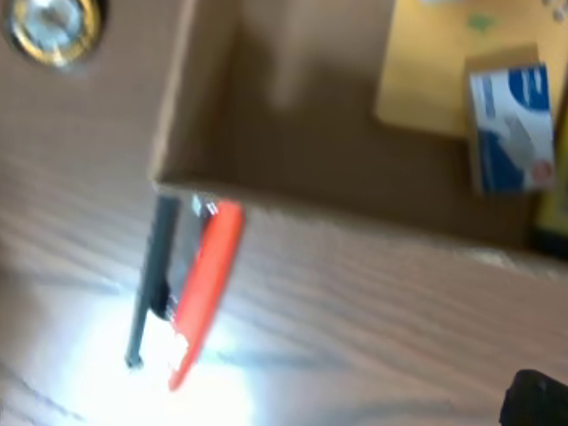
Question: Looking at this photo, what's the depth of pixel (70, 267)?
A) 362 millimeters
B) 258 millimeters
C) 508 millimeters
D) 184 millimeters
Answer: B

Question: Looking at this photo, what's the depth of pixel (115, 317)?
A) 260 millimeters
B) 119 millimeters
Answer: A

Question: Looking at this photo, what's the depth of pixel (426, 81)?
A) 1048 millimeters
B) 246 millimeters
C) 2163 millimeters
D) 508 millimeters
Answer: B

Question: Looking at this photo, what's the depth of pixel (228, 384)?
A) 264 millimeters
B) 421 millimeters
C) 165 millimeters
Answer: A

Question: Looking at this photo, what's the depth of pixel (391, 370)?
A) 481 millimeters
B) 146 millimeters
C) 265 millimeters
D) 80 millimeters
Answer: C

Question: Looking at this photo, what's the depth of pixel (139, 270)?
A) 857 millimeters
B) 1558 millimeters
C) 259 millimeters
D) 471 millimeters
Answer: C

